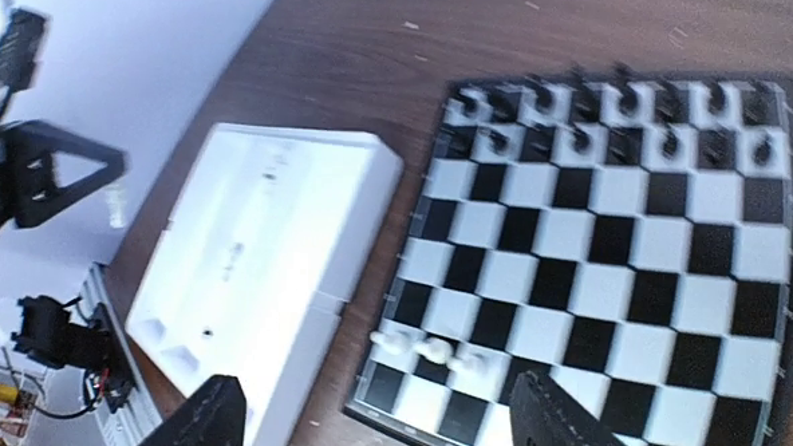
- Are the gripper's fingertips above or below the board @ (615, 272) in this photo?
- below
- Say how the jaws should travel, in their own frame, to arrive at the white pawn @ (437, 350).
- 40 millimetres right, then 134 millimetres down, then 138 millimetres forward
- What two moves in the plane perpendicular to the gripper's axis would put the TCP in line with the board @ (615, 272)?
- 141 millimetres right, then 68 millimetres down
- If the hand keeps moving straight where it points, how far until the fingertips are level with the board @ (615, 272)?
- ~127 millimetres
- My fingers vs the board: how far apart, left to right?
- 141 millimetres right
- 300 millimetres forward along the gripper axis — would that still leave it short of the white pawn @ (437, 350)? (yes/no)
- no
